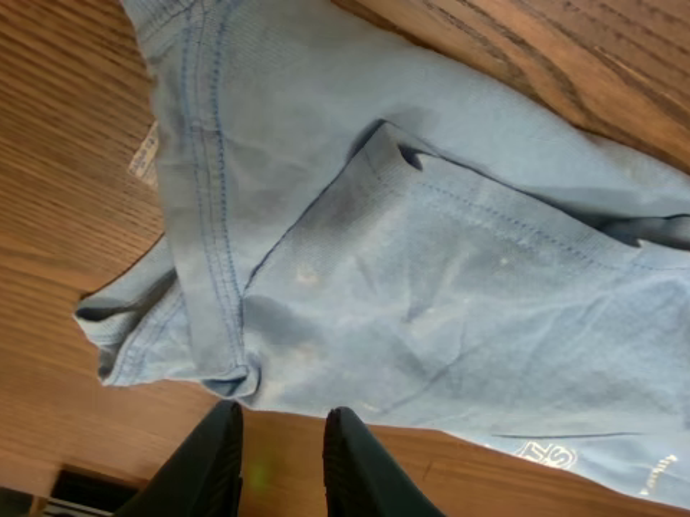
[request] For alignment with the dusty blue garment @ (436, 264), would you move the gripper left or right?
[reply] Right.
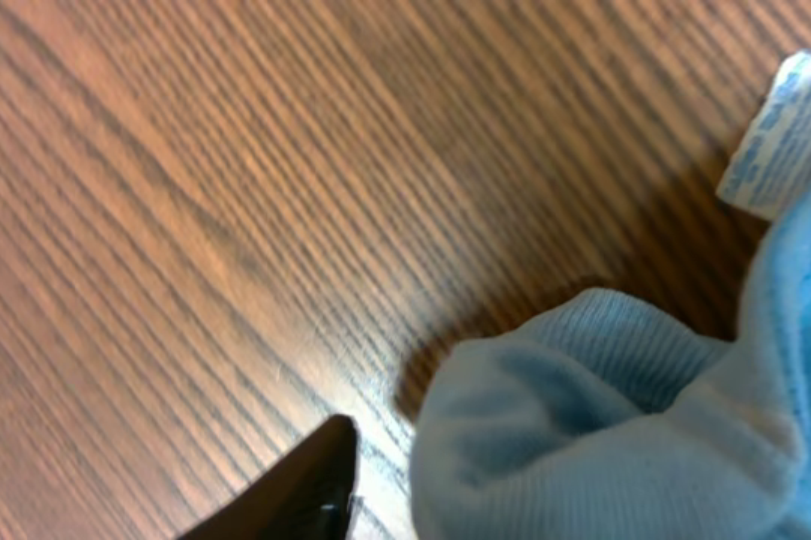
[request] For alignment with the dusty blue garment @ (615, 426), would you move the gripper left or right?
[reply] Right.
